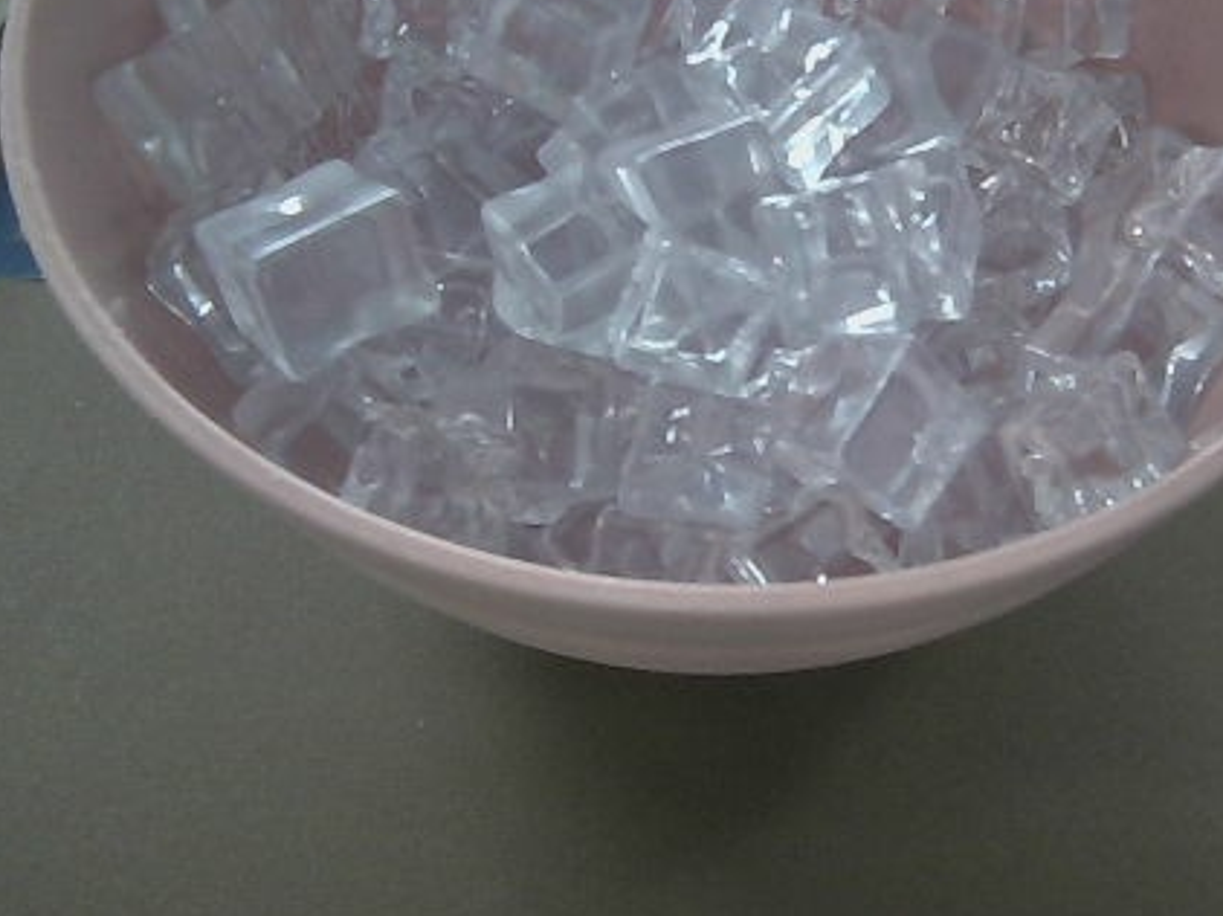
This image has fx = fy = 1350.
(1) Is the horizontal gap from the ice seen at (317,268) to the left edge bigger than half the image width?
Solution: No.
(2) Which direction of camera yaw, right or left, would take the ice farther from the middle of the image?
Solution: Right.
